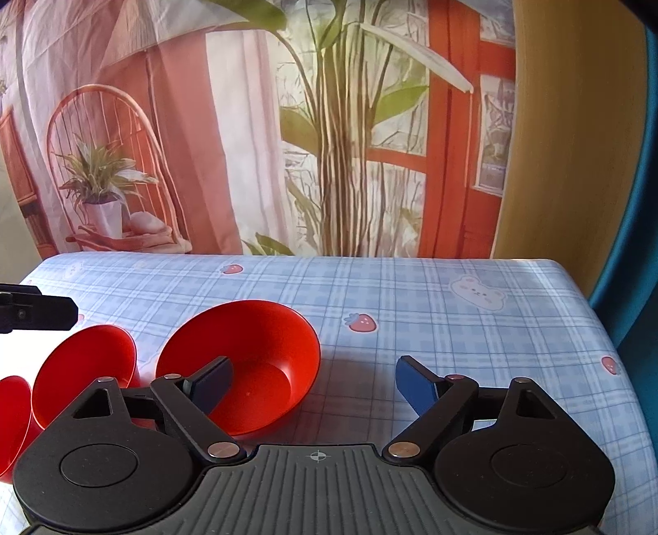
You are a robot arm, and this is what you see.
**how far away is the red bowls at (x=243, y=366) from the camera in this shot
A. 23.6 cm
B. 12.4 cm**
A

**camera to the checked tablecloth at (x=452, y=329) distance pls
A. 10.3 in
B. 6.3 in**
A

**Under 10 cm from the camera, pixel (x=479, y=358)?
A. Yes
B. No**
B

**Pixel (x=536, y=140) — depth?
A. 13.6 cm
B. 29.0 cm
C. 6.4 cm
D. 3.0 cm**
B

